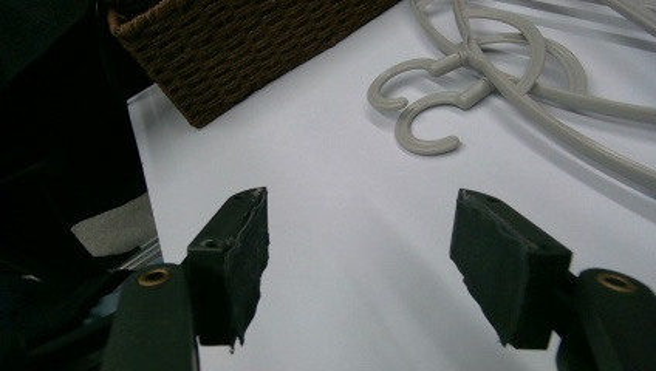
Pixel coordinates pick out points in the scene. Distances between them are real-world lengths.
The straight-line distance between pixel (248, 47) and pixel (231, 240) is 0.344 m.
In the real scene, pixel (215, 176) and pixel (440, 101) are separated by 0.214 m, point to point.
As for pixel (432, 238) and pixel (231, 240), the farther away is pixel (432, 238).
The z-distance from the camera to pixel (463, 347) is 0.161 m.
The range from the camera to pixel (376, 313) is 0.186 m.
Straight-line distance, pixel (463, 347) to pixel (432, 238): 0.062 m.
